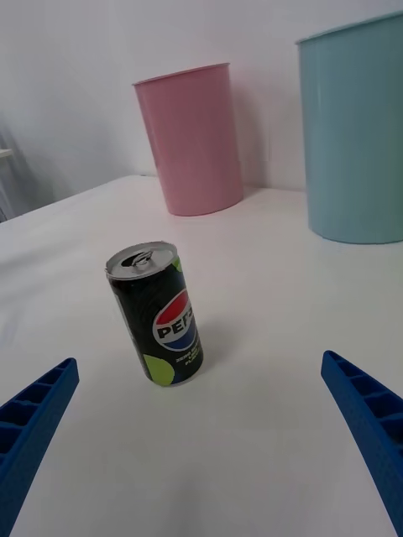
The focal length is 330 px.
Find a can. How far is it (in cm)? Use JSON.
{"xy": [156, 315], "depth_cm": 22.3}
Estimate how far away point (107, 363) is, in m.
0.296
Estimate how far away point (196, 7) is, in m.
0.569
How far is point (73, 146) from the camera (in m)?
1.162
